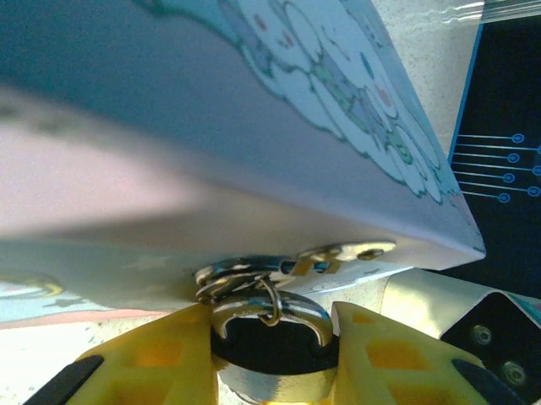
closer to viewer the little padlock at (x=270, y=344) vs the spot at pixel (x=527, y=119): The little padlock at (x=270, y=344)
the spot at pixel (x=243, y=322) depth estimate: 7.6cm
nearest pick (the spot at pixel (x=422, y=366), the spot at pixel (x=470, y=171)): The spot at pixel (x=422, y=366)
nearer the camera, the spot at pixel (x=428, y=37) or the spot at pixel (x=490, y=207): The spot at pixel (x=428, y=37)
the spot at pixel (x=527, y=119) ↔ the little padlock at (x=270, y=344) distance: 70.0cm
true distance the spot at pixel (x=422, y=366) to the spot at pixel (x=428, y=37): 45.6cm
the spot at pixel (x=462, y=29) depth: 51.8cm
